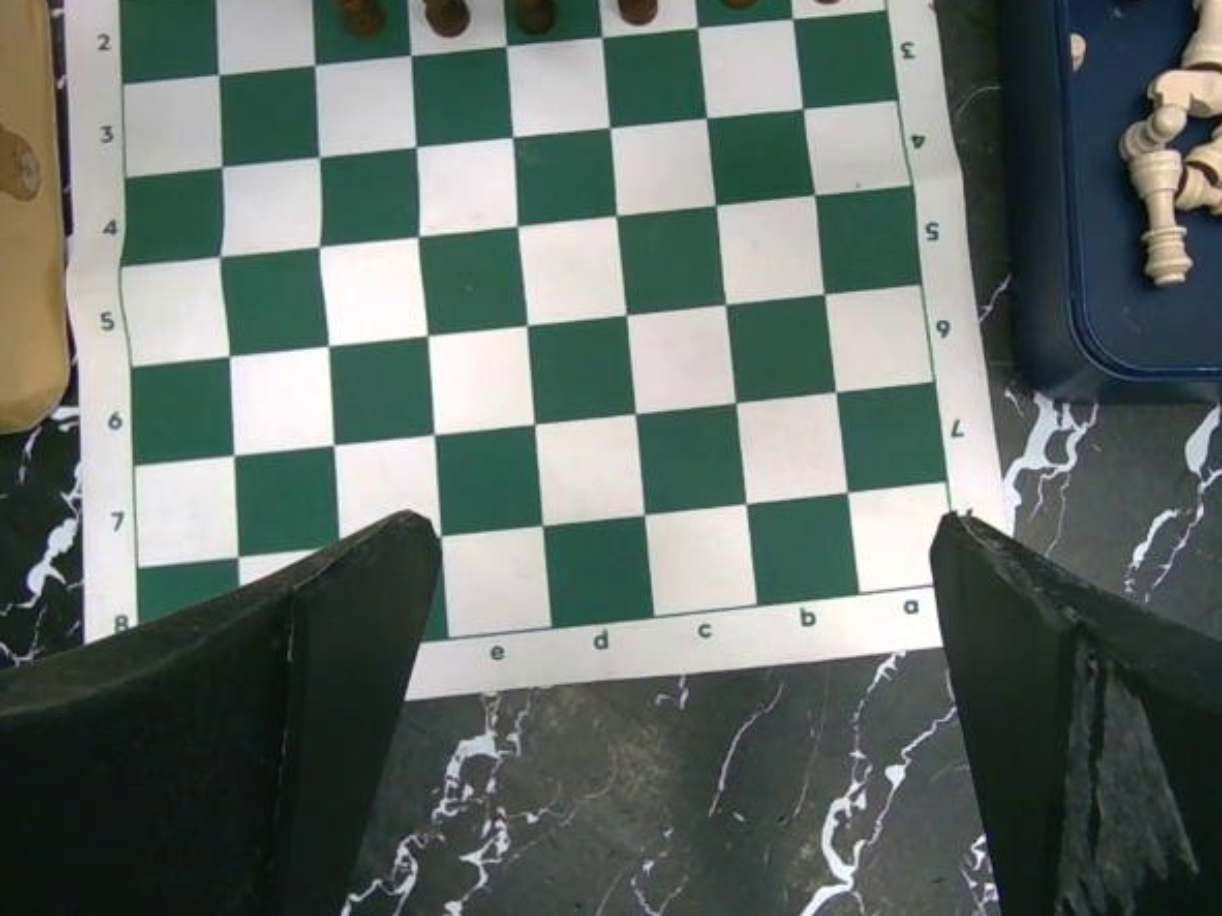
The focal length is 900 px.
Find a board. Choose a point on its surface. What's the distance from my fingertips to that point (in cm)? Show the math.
Where the fingertips would meet: at (677, 535), depth ≈ 14.9 cm
Board: at (532, 286), depth ≈ 33.3 cm
Ahead = object depth - fingertip depth = 33.3 - 14.9 = 18.4 cm
Right of the fingertips ≈ -6.4 cm
Down from the fingertips ≈ -7.1 cm
Distance = √(ahead² + right² + down²) = √(18.4² + (-6.4)² + (-7.1)²) = 20.7 cm
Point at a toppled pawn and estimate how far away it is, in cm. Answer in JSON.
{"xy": [360, 11], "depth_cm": 33.4}
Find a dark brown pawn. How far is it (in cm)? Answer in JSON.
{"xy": [635, 1], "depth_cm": 33.6}
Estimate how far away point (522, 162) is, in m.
0.338
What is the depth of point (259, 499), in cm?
32.4
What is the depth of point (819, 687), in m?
0.321
